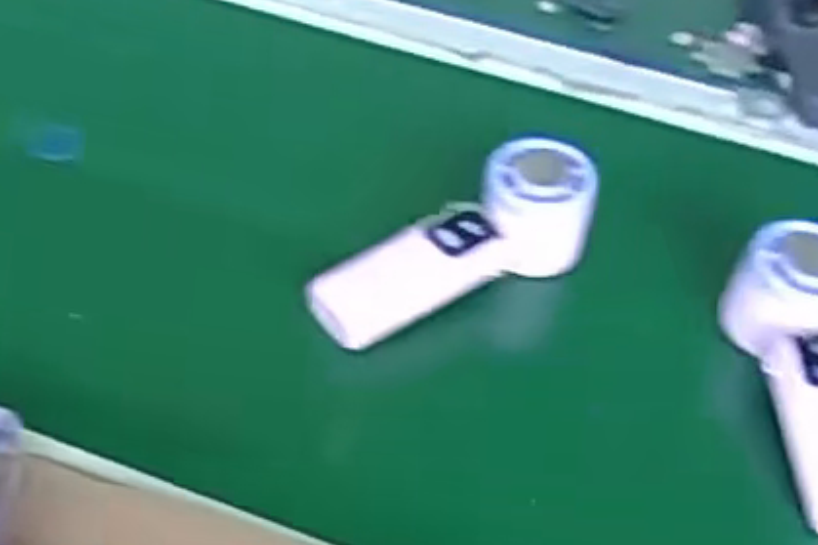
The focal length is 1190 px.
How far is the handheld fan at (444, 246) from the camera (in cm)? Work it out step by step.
Edges: (337, 345), (594, 164)
Physical size ≈ 16.6 cm
Size in the image = √((594 − 337)² + (345 − 164)²) = 314 px
Depth = focal length × physical size / size in the image = 1190 × 16.6 / 314 = 62.9 cm
